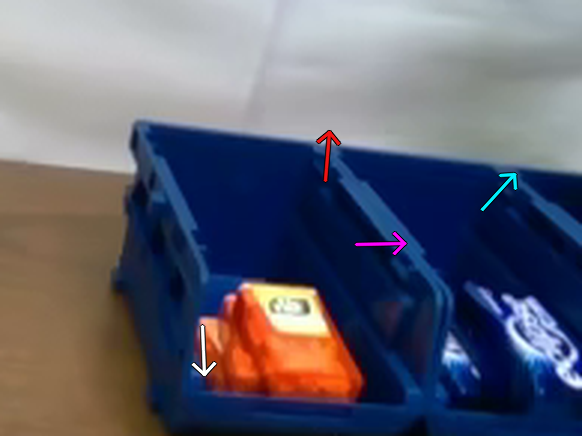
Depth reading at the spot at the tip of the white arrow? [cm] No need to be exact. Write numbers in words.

forty-one centimetres

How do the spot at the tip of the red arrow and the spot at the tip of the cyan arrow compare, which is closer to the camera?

the spot at the tip of the cyan arrow

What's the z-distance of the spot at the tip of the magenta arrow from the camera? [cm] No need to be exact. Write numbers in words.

forty-three centimetres

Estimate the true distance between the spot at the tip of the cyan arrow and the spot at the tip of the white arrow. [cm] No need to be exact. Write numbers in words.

twenty-one centimetres

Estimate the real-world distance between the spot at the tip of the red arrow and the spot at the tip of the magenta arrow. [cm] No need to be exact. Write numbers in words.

twenty-four centimetres

